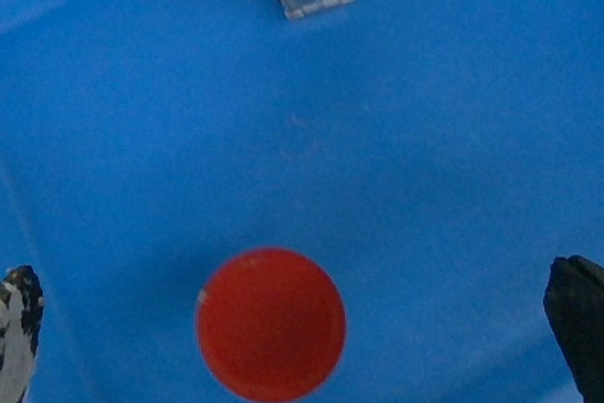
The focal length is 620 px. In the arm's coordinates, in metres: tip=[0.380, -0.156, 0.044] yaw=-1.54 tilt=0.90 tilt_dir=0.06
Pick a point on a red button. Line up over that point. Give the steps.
Red button: at (272, 325)
Where the gripper would land: (290, 318)
Offset right in the picture ≈ -0.005 m
Offset up in the picture ≈ -0.002 m
Picture right, in the arm's axes = (cos(yaw), sin(yaw)) = (cos(-1.54), sin(-1.54)) = (0.031, -1.000)
Picture up, in the arm's axes = (-sin(yaw), cos(yaw)) = (1.000, 0.031)
Move = offset right × picture right + offset up × picture up = -0.005 × (0.031, -1.000) + (-0.002) × (1.000, 0.031) = (-0.002, 0.005) m
New position = tip + move = (0.380, -0.156) + (-0.002, 0.005) = (0.378, -0.151) m
Length of the move = √((-0.002)² + 0.005²) = 0.005 m
Lined up before the move (within 0.02 m)? 0.005 < 0.02, so yes
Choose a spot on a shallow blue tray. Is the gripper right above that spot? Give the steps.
Shallow blue tray: at (125, 116)
Where the gripper would land: (290, 318)
Offset right in the picture ≈ -0.064 m
Offset up in the picture ≈ 0.090 m
Picture right, in the arm's axes = (cos(yaw), sin(yaw)) = (cos(-1.54), sin(-1.54)) = (0.031, -1.000)
Picture up, in the arm's axes = (-sin(yaw), cos(yaw)) = (1.000, 0.031)
Move = offset right × picture right + offset up × picture up = -0.064 × (0.031, -1.000) + 0.090 × (1.000, 0.031) = (0.088, 0.067) m
New position = tip + move = (0.380, -0.156) + (0.088, 0.067) = (0.468, -0.089) m
Length of the move = √(0.088² + 0.067²) = 0.111 m
Lined up (within 0.02 m)? 0.111 ≥ 0.02, so no
